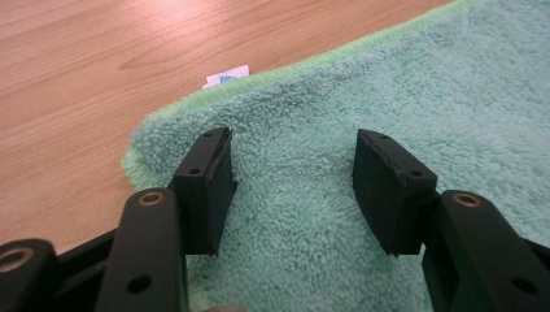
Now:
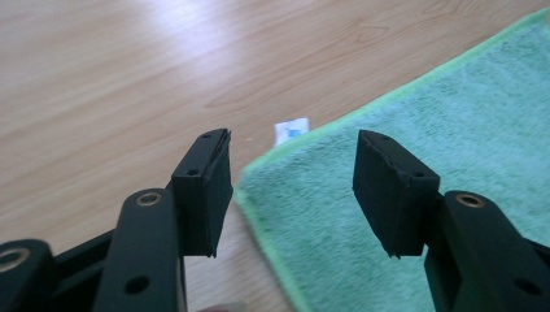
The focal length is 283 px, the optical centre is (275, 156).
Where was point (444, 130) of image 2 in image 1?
[431, 90]
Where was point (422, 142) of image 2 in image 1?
[401, 103]
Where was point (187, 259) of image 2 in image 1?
hidden
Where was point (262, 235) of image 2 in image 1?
hidden
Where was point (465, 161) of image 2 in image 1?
[454, 131]
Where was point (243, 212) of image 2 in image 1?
hidden
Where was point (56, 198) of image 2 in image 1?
out of view
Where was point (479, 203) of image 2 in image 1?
on the gripper
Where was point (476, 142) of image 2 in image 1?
[472, 107]
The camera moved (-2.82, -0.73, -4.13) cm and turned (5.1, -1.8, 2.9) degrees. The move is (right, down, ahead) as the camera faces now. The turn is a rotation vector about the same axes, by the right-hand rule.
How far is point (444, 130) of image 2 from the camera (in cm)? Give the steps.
Same point in image 1: (431, 90)
Lens distortion: small
Corrected for the turn = (431, 90) rotated by (-5.1, 1.8, -2.9) degrees = (437, 107)
Shift in y = 107 - 130 = -23 px
Pixels from centre = 107 - 156 = -49 px
Depth = (focal length * move down - pixels from centre * move ahead) / shift = (283 * (-0.73) - (-49) * (-4.13)) / (-23) = (-206.59 - 202.37) / (-23) = -408.96 / (-23) = 17.8 cm
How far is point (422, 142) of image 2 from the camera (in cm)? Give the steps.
Same point in image 1: (401, 103)
Lens distortion: small
Corrected for the turn = (401, 103) rotated by (-5.1, 1.8, -2.9) degrees = (408, 122)
Shift in y = 122 - 142 = -20 px
Pixels from centre = 122 - 156 = -34 px
Depth = (focal length * move down - pixels from centre * move ahead) / shift = (283 * (-0.73) - (-34) * (-4.13)) / (-20) = (-206.59 - 140.42) / (-20) = -347.01 / (-20) = 17.4 cm
